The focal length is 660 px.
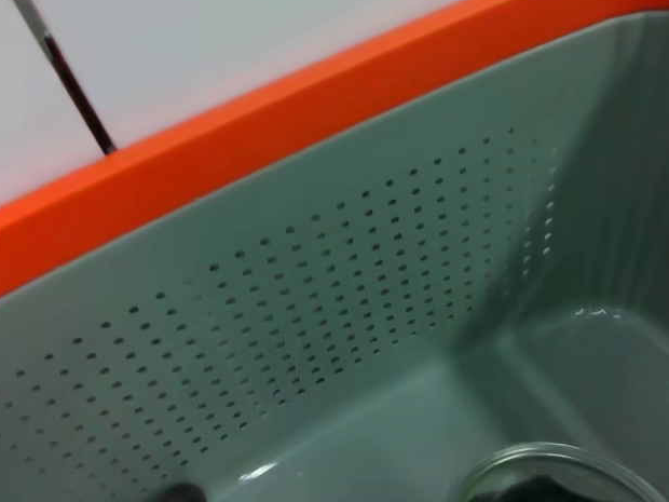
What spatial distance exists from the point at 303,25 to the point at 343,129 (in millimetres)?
37

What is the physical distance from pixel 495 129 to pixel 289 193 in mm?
85

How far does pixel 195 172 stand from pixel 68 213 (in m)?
0.04

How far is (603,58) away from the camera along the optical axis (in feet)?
0.79

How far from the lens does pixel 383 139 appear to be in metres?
0.23

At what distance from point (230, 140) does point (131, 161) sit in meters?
0.03

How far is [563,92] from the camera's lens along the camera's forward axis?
0.834ft

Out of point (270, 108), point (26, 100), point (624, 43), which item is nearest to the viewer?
point (26, 100)

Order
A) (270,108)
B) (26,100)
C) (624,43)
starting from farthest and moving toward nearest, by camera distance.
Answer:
(624,43) > (270,108) > (26,100)

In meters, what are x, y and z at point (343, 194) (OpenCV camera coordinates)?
(0.003, -0.021, 0.242)

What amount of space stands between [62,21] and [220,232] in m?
0.09

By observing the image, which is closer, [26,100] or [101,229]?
[26,100]

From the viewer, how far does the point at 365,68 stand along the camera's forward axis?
0.679 ft

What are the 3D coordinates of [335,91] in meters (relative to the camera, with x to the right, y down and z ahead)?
(0.000, -0.050, 0.208)

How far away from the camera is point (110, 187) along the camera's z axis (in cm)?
19.4

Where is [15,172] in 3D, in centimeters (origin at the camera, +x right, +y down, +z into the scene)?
(-8.8, -2.2, 18.4)

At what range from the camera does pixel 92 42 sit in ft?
0.56

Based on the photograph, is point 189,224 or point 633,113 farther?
point 633,113

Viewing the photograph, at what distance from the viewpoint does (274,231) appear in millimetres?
239

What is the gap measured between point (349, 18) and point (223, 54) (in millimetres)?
41

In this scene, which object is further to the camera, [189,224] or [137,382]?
[137,382]

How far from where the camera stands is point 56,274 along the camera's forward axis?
206mm

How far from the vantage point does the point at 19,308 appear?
0.21 metres
